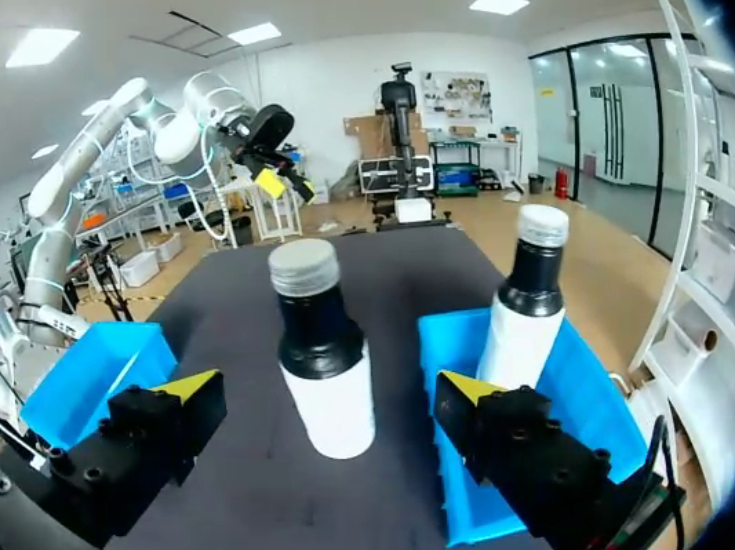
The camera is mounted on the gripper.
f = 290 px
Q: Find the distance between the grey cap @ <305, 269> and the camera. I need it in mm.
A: The depth is 158 mm.
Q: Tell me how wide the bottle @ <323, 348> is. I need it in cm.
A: Roughly 6.0 cm.
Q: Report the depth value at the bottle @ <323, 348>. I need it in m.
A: I'd say 0.179 m.
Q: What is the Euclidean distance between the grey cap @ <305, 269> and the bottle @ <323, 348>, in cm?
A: Somewhere around 5.4 cm.
